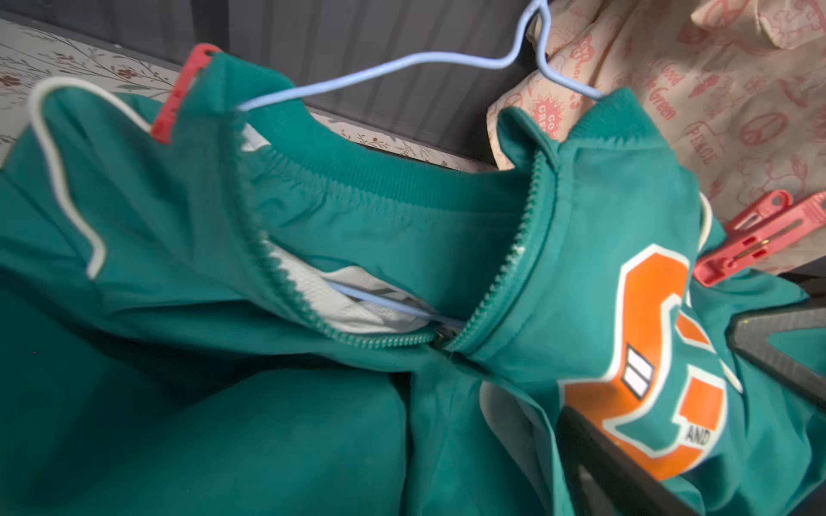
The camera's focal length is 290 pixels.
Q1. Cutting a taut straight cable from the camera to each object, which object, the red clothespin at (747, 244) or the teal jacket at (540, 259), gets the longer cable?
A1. The red clothespin.

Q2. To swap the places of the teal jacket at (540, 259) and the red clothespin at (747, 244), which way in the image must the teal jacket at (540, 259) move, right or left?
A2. Right.

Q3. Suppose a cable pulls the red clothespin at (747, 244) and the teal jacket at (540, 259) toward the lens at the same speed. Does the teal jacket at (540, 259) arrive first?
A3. Yes.

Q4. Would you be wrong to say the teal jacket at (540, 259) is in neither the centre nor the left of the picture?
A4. No.

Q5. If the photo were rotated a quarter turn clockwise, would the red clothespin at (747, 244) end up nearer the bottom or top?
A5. Bottom.

